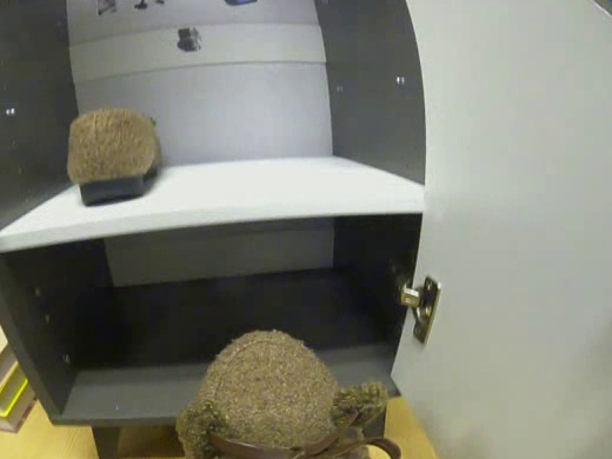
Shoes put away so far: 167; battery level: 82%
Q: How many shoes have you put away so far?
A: I have put away 167 shoes so far.
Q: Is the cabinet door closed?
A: No, it's open.
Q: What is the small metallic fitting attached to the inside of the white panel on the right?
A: A door hinge.
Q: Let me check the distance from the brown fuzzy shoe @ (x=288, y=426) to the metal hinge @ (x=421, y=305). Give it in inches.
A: 8.0
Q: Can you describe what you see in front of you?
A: An open dark grey cabinet with a white shelf holding a brown fuzzy shoe-like item, and a similar fuzzy item with brown straps in the foreground.
